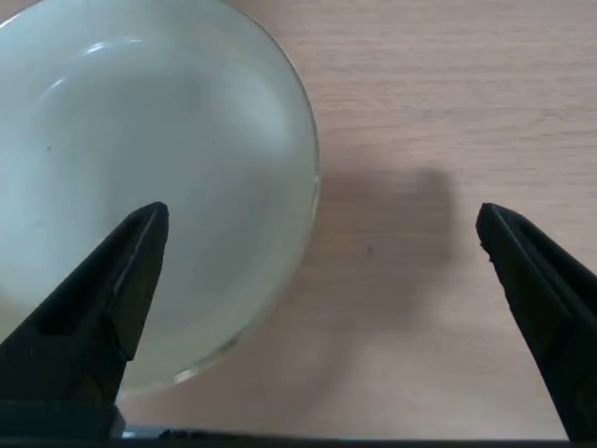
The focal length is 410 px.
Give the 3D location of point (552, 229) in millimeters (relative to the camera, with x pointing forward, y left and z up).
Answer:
(159, -100, -2)

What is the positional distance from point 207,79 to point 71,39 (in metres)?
0.06

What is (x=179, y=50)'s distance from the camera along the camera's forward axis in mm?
175

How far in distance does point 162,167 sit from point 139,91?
0.118ft

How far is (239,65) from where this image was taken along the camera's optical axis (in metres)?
0.17

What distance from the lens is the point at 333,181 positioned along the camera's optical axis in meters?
0.17

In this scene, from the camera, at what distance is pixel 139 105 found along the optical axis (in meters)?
0.18

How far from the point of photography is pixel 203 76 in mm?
175

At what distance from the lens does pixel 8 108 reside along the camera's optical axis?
0.18m

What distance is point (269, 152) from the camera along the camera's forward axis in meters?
0.17

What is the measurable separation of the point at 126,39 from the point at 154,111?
3.4 centimetres

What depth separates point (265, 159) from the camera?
0.561 feet

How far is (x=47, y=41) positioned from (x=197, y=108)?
7.2cm

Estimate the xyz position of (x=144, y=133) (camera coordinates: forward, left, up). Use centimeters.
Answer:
(17.8, 6.8, 4.0)

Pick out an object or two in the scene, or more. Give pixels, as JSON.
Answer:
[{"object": "dish", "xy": [85, 162]}]
